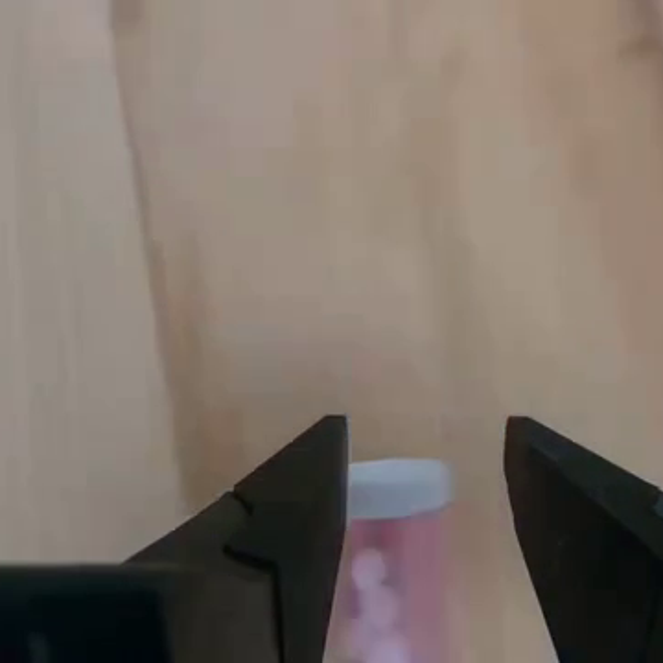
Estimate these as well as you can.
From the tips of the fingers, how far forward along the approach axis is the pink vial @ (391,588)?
Approximately 0.8cm
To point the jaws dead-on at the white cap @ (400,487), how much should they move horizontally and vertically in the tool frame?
0.6cm left / 2.0cm down
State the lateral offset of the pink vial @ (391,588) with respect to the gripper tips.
0.8cm left
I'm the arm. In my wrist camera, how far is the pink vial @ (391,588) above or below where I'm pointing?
4.3cm down
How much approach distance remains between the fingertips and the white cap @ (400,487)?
Approximately 1.3cm
